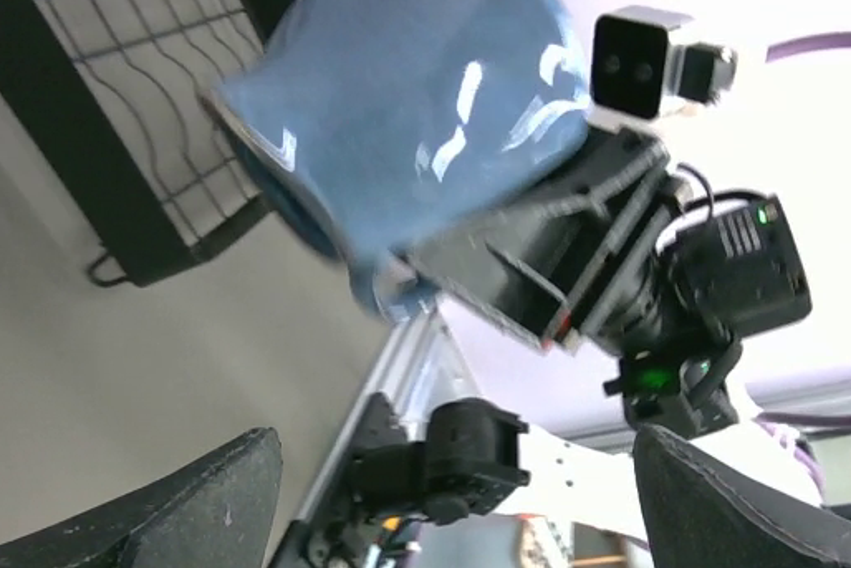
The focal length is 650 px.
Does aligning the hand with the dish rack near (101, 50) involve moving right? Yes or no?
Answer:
no
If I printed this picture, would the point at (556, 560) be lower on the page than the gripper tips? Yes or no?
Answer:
yes
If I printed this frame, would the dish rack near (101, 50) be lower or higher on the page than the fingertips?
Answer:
higher
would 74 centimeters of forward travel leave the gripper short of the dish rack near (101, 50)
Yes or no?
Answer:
no
